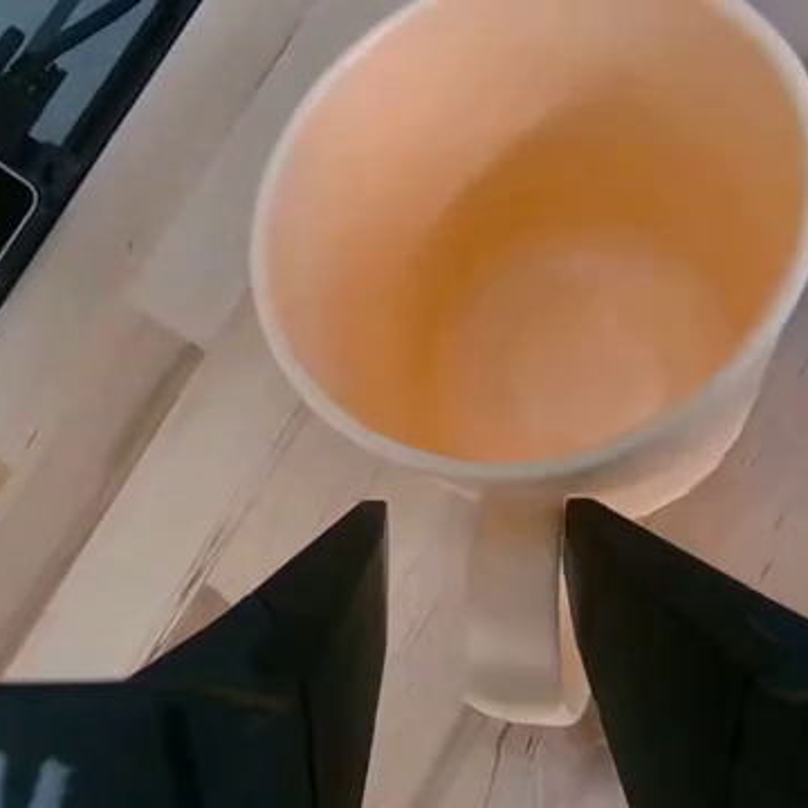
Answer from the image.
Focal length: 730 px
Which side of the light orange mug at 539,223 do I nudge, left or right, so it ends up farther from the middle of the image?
left
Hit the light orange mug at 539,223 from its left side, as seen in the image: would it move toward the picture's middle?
no
